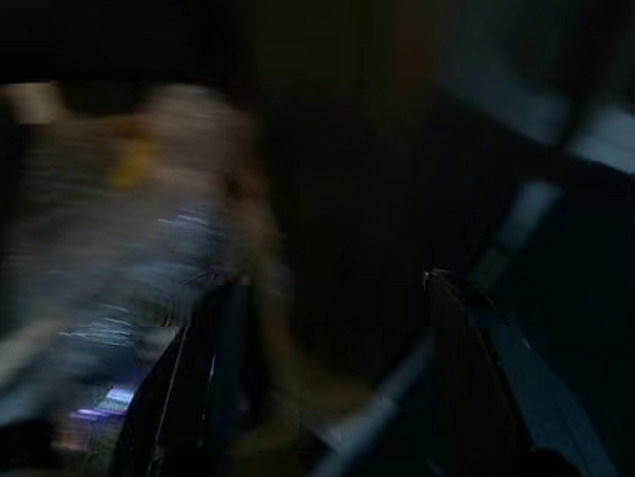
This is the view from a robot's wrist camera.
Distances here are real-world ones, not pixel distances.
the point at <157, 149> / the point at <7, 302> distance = 19 cm
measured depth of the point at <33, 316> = 37 cm
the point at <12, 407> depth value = 33 cm
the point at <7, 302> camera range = 38 cm
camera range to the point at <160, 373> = 8 cm
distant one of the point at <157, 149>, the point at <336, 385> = the point at <336, 385>
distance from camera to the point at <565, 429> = 7 cm
